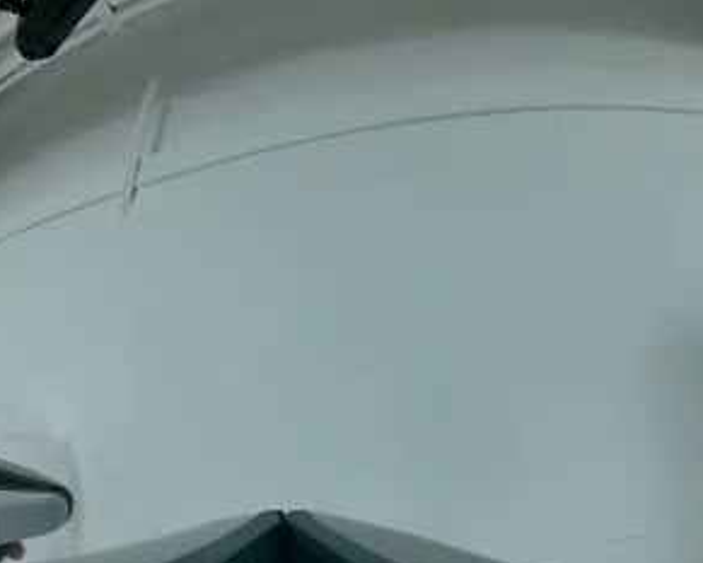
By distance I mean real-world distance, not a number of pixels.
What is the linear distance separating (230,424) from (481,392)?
1.816ft

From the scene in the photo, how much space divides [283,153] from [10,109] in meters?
2.36

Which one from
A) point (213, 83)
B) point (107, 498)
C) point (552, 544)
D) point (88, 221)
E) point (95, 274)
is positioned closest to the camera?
point (552, 544)

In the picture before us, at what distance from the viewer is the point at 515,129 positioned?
0.99 metres

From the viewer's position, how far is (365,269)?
870 millimetres

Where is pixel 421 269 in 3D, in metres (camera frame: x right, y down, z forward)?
(0.161, -0.029, 0.850)

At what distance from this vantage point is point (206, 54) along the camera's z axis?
1.49 m

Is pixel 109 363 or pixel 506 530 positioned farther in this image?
pixel 109 363

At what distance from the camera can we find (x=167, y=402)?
0.80 metres

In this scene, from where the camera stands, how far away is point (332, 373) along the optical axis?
2.545 feet

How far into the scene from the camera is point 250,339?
0.84 meters

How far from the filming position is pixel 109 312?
3.083ft

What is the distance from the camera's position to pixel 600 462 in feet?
2.04

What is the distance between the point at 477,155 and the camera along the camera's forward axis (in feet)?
3.18

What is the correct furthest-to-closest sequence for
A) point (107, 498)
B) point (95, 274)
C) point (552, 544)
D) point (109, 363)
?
point (95, 274) → point (109, 363) → point (107, 498) → point (552, 544)

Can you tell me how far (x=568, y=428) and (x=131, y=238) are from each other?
4.215 feet

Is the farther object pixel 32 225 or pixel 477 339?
pixel 32 225

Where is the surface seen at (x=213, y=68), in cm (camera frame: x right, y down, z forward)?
(-55.5, -92.9, 141.4)

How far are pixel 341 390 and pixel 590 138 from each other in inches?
37.97

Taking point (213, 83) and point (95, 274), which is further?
point (213, 83)

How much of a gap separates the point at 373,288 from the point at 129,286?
719mm

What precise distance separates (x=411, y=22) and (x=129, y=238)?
52.26 inches

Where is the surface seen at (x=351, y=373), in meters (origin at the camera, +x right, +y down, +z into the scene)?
(0.002, 0.197, 0.770)
